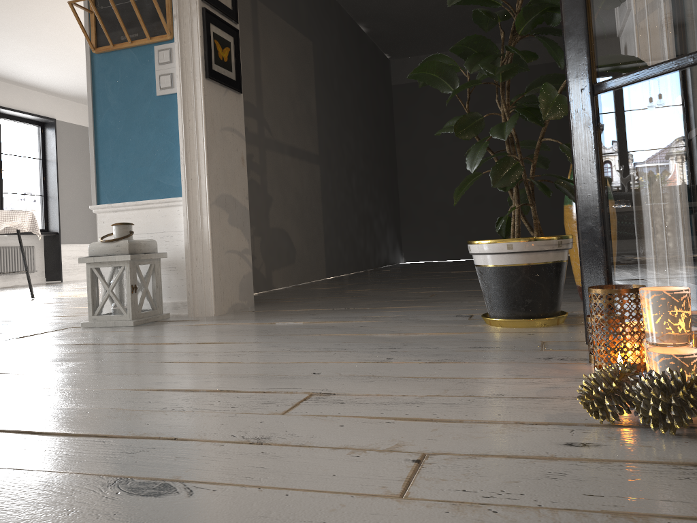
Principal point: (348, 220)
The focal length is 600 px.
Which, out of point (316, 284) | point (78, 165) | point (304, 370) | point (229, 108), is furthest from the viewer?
point (78, 165)

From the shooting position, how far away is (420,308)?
8.90ft

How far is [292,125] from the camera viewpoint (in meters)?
5.17

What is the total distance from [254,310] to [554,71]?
258 inches

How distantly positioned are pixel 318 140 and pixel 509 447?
5.04m

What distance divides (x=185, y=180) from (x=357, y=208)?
3959 mm

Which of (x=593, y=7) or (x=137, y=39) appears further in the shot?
(x=137, y=39)

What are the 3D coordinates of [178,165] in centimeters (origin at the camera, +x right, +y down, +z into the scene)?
(-86, -28, 304)

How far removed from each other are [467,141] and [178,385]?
299 inches

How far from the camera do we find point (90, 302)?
2.79 m

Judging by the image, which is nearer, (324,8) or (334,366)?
(334,366)

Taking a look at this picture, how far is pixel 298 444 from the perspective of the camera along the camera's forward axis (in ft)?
3.10

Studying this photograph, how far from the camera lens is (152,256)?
112 inches

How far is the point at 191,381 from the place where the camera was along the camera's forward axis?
145cm

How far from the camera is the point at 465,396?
3.82 feet

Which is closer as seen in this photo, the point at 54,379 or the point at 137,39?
the point at 54,379

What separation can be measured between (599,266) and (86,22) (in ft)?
9.54

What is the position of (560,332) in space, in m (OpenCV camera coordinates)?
(0.65, 0.35, 1.85)

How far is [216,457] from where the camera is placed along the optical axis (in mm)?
905

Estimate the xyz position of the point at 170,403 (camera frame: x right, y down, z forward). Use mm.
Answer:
(-370, 380, 1251)

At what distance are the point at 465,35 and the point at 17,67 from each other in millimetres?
6106

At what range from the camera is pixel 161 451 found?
37.4 inches

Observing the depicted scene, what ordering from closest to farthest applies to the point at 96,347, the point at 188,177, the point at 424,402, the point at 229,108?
the point at 424,402, the point at 96,347, the point at 188,177, the point at 229,108
